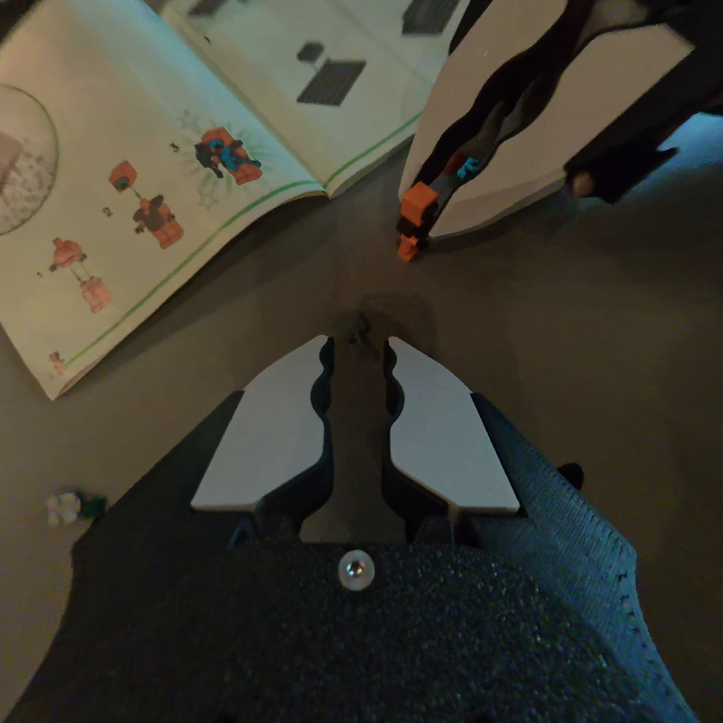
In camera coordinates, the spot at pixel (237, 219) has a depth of 155 millimeters.
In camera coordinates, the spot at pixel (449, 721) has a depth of 36 millimeters.
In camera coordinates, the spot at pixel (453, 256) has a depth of 181 millimeters.
